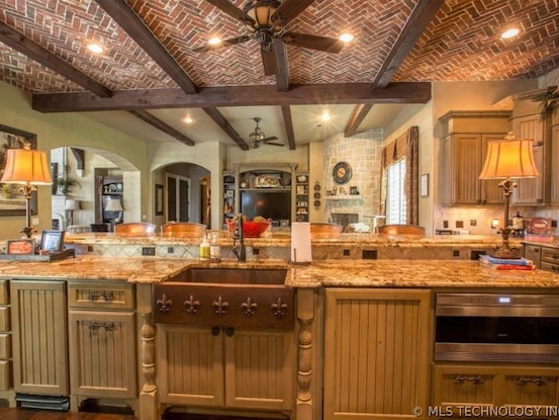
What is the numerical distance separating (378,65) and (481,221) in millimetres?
2622

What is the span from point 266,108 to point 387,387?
4557 millimetres

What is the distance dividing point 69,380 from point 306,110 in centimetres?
480

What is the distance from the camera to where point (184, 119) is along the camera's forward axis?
18.7 feet

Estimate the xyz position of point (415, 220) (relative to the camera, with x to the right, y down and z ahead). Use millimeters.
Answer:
(2225, 164, 4694)

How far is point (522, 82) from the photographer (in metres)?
4.00

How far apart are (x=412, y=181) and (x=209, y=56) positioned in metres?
3.49

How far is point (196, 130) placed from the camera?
6.52 m

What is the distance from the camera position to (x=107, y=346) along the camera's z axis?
1830 mm

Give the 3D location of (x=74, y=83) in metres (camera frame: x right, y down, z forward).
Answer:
(-2.77, -1.71, 3.91)

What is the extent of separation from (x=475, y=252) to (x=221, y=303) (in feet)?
6.48

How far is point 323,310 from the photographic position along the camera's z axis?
169 centimetres

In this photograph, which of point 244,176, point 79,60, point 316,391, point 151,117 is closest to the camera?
point 316,391

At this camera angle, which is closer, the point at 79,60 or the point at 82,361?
the point at 82,361

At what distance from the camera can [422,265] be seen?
6.81 ft

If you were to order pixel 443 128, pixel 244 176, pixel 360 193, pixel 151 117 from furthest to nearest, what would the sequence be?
pixel 244 176
pixel 360 193
pixel 151 117
pixel 443 128

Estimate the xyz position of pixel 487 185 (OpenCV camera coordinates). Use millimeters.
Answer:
(2786, -325, 3851)

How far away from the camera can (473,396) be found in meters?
1.66

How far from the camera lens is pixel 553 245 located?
308cm

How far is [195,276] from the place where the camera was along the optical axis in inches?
85.0

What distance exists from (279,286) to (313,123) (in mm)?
5001

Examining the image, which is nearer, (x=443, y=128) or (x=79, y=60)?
(x=79, y=60)
